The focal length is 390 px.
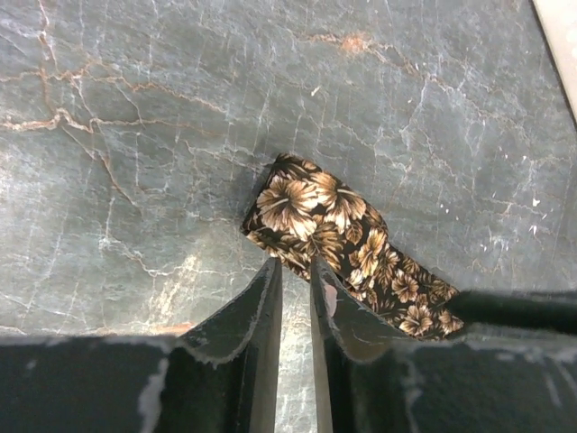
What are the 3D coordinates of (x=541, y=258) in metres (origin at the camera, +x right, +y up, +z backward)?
(0.236, -0.039, -0.354)

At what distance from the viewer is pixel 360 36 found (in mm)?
218

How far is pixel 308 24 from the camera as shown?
0.202 metres

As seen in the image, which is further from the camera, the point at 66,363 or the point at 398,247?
the point at 398,247

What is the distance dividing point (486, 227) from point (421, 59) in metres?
0.144

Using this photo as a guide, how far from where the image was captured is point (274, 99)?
19.8 cm

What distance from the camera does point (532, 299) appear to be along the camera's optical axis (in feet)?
0.500

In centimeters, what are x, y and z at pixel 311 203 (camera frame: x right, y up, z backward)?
(1.0, 0.6, -17.6)

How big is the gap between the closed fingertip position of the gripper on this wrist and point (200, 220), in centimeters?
6.2

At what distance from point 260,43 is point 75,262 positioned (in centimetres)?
13.1

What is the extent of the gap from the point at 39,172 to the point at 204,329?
11.5 cm

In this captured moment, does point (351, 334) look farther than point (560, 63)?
No

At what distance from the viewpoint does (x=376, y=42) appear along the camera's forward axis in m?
0.224

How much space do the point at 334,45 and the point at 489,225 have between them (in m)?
0.193

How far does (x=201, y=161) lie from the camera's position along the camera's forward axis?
18.5 centimetres

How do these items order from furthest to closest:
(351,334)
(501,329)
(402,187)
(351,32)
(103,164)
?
(402,187) → (351,32) → (103,164) → (501,329) → (351,334)

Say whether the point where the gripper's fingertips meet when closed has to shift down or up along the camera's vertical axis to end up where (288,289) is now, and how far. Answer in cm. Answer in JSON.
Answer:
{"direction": "down", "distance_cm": 2.2}

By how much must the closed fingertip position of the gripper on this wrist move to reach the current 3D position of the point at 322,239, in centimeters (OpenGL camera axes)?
(1.3, 0.9, -2.6)

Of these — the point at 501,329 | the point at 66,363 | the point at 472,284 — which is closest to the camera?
the point at 66,363

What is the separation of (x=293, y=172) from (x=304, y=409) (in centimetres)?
15.2

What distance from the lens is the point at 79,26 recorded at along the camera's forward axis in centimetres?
15.4

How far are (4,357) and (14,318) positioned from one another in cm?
15.3

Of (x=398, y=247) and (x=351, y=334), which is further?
(x=398, y=247)

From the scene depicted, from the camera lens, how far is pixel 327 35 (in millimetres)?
208

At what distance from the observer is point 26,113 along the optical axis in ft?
0.491

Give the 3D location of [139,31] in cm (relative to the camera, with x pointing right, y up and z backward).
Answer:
(-6.2, 7.8, -16.4)

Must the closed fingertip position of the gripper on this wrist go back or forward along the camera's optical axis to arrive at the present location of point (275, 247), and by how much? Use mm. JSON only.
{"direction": "forward", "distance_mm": 33}
